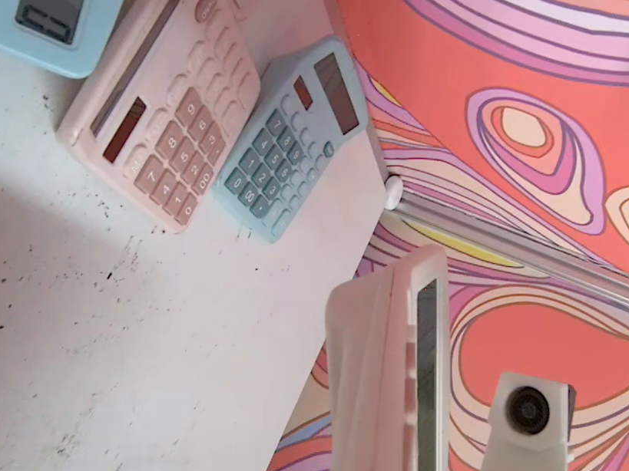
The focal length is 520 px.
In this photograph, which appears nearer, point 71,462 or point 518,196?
point 71,462

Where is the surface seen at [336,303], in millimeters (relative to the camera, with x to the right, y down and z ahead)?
(6, 15, 117)

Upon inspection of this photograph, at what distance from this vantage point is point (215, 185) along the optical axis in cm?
38.5

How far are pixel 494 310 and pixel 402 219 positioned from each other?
0.200 m

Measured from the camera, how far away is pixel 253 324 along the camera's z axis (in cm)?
51.9

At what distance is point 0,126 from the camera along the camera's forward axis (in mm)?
257

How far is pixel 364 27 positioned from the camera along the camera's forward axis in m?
0.516

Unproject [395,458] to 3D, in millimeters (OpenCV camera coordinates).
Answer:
(14, 36, 86)

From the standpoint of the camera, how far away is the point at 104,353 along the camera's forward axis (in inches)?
14.03

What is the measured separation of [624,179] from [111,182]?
1.612 feet

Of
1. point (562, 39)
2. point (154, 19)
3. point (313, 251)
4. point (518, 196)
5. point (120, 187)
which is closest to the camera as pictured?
point (154, 19)

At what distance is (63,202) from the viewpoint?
0.296 meters

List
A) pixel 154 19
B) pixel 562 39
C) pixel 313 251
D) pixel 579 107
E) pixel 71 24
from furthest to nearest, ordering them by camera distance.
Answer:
pixel 313 251 > pixel 579 107 > pixel 562 39 > pixel 154 19 > pixel 71 24

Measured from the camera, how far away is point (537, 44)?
0.423 metres

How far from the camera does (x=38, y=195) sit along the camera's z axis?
11.13 inches

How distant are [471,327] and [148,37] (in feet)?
1.985

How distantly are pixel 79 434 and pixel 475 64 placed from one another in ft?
1.402

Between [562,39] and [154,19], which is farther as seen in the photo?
[562,39]

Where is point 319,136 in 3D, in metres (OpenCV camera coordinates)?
(0.009, -0.080, 0.460)

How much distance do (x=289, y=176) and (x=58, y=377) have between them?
0.706ft

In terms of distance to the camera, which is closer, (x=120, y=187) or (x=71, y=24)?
(x=71, y=24)

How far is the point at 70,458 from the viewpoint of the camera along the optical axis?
360 mm

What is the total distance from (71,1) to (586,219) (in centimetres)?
60.1
